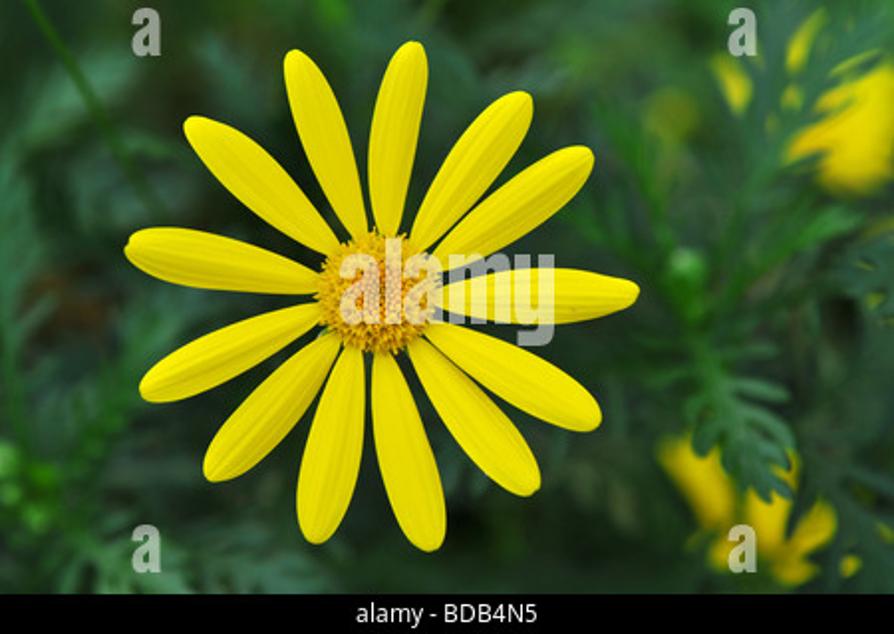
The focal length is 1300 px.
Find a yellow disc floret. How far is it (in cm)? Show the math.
Position in the image: (376, 293)
Endpoints: (330, 330), (420, 253)
Size in pixels = sqrt((420 - 330)^2 + (330 - 253)^2) = 118 px
Real size ≈ 1.4 cm
Depth = focal length * real size / size in pixels = 1300 * 1.4 / 118 = 15.4 cm
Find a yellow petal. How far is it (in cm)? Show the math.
Position in the image: (539, 297)
Endpoints: (436, 299), (638, 295)
Size in pixels = sqrt((638 - 436)^2 + (299 - 295)^2) = 202 px
Real size ≈ 2.2 cm
Depth = focal length * real size / size in pixels = 1300 * 2.2 / 202 = 14.2 cm
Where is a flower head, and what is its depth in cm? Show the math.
Position in the image: (380, 301)
Endpoints: (404, 46), (404, 531)
Size in pixels = 531 - 46 = 485 px
Real size ≈ 5.4 cm
Depth = focal length * real size / size in pixels = 1300 * 5.4 / 485 = 14.5 cm
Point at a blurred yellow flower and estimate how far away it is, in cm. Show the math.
Position in the image: (747, 511)
Endpoints: (658, 456), (851, 567)
Size in pixels = sqrt((851 - 658)^2 + (567 - 456)^2) = 223 px
Real size ≈ 3.5 cm
Depth = focal length * real size / size in pixels = 1300 * 3.5 / 223 = 20.4 cm
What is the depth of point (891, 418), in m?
0.189
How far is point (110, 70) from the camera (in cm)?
21.5
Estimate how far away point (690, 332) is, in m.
0.174
